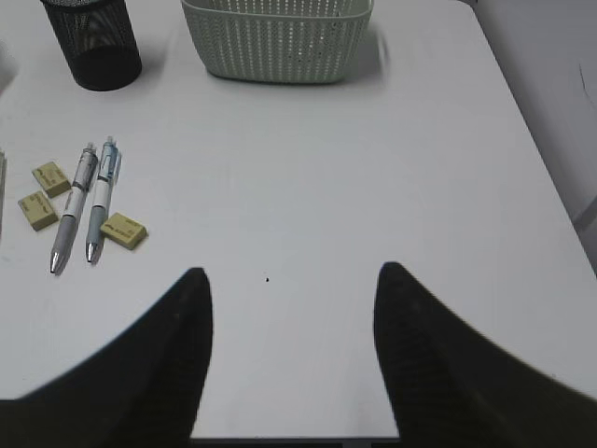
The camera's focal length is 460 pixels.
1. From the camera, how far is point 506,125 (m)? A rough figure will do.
It's roughly 0.49 m from the lens.
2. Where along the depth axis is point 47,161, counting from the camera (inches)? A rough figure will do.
Roughly 17 in.
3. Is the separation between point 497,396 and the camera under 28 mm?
no
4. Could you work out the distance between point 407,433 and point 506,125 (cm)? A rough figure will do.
I get 46 cm.
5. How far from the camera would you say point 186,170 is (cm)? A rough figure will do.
About 44 cm.
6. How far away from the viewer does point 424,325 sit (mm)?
It's about 89 mm away.
